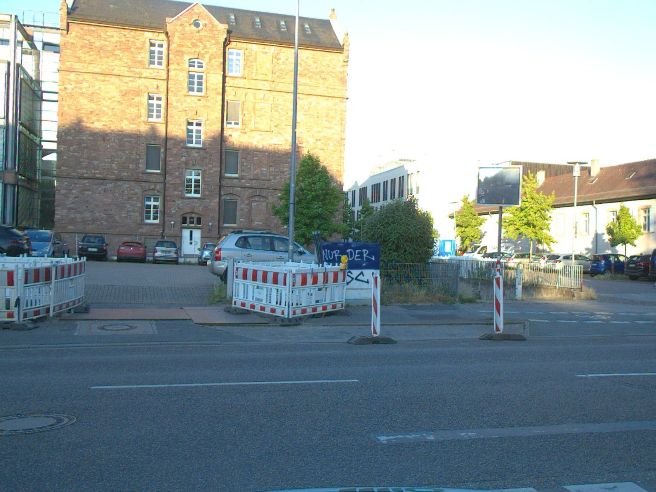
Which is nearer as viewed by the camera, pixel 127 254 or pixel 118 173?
pixel 127 254

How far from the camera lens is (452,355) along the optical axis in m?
9.79

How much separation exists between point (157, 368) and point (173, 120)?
151 ft

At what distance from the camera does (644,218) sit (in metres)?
48.5

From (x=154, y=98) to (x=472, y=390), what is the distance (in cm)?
4954

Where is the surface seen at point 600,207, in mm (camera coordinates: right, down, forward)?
(22221, -3010, 53119)

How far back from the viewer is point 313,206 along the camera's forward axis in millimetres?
46434

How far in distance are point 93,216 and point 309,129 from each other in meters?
18.2

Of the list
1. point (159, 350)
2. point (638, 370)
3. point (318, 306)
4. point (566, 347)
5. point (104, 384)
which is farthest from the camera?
point (318, 306)

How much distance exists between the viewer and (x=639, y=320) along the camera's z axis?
15537 mm

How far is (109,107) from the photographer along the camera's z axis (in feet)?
169

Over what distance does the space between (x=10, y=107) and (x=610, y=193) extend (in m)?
46.3

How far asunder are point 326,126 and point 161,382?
162ft

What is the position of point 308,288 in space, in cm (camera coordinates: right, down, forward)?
(-43, 89, 1445)

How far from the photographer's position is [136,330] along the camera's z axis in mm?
11762

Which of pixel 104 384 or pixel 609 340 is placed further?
pixel 609 340

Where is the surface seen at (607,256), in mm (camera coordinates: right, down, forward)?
(18875, 713, 43901)

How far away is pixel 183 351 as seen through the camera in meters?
9.95

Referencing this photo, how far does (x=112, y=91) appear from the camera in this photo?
169ft

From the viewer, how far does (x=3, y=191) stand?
4967 cm

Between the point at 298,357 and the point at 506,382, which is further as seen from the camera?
the point at 298,357

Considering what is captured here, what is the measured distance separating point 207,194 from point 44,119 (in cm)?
1502

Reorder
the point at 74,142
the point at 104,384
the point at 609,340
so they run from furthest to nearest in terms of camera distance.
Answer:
the point at 74,142 → the point at 609,340 → the point at 104,384
